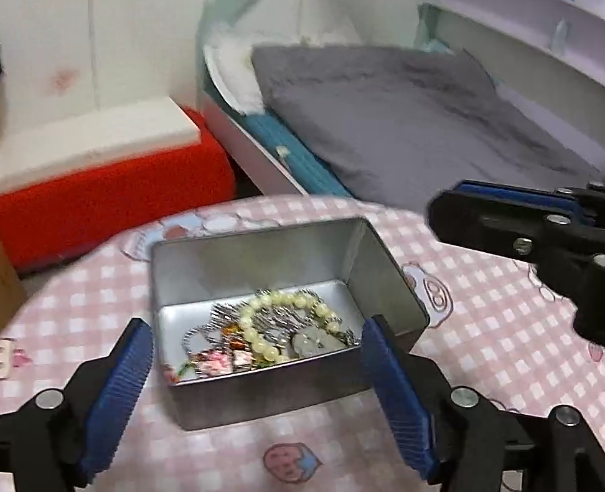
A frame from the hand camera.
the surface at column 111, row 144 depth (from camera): 38.2in.
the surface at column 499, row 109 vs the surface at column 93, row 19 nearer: The surface at column 93, row 19.
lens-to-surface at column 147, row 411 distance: 7.9in.
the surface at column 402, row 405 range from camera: 3.3in.
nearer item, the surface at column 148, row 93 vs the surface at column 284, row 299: The surface at column 284, row 299.
